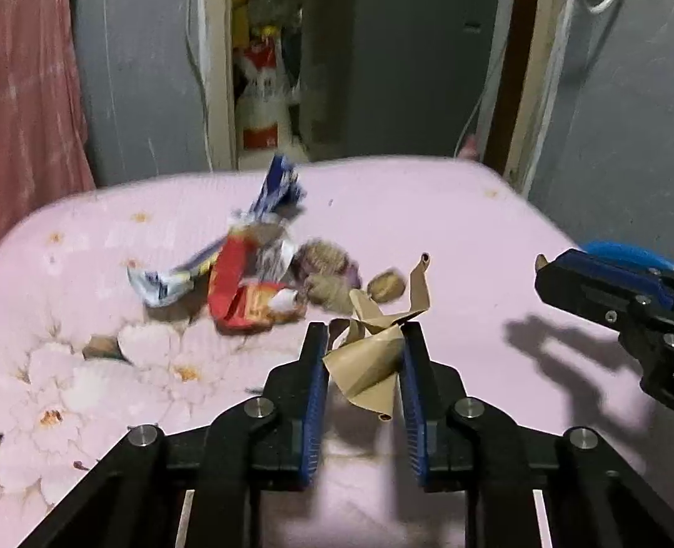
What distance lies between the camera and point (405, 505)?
114 mm

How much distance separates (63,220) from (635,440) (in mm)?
383

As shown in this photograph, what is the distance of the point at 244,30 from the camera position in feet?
4.15

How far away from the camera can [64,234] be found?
223 mm

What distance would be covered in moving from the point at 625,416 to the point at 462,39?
1.17 m

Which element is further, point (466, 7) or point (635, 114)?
point (466, 7)

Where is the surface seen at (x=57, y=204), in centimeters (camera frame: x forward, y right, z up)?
(26.4, -24.4, 5.2)

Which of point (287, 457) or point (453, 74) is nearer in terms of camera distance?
point (287, 457)

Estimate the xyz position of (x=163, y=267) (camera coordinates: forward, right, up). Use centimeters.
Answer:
(21.9, -10.7, 0.2)

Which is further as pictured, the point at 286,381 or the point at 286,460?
the point at 286,381

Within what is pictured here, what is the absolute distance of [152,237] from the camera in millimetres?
237

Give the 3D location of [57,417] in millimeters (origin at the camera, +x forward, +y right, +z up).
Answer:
(127, -123, -66)

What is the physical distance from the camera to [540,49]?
0.68 metres

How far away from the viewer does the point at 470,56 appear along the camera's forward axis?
100.9cm

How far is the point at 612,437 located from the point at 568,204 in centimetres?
92.5

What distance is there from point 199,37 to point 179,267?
48.3cm

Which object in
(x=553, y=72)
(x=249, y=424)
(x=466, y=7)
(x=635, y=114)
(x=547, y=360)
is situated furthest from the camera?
(x=466, y=7)

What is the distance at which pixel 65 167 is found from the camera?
0.40 metres

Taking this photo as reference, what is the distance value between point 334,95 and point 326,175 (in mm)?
908

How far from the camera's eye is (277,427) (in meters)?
0.08

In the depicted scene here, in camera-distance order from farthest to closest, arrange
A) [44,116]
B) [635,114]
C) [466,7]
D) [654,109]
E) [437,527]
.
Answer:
[466,7]
[635,114]
[654,109]
[44,116]
[437,527]

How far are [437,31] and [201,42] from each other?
74.3 centimetres

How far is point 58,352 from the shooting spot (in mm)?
154
